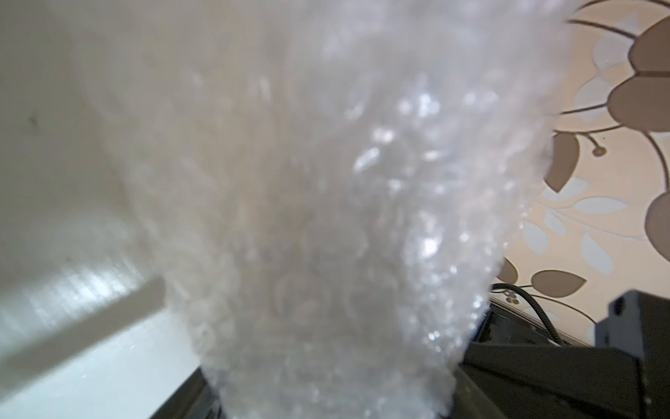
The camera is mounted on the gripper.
Check which of the surface at (119, 333) and the surface at (611, 244) is farther from the camera. The surface at (611, 244) is farther.
Is the surface at (26, 160) further away from the camera than the surface at (154, 321)? nope
Could you estimate how far the surface at (216, 353) is from the camera? 2.6 in or so.
